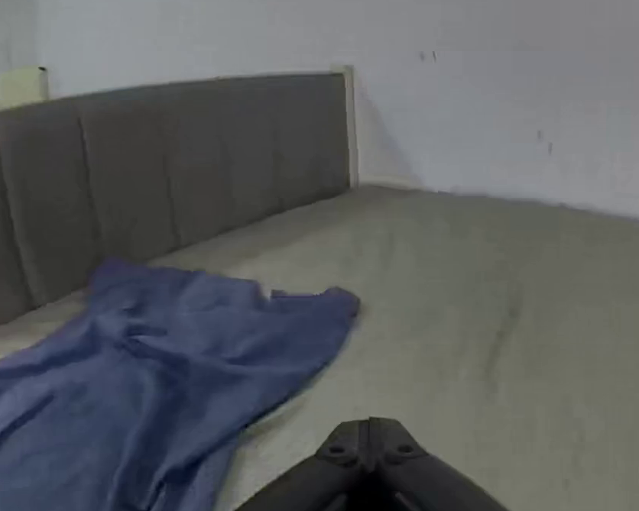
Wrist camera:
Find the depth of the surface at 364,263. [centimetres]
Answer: Depth: 75.2 cm.
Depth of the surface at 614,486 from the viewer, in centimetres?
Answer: 26.4 cm.
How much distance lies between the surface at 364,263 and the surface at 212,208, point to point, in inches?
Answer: Best guess: 15.7 in.
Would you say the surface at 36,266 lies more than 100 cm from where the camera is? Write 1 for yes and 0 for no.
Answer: 0
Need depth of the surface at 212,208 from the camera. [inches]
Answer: Approximately 37.7 in.
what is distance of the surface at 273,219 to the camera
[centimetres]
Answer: Roughly 106.3 cm from the viewpoint.
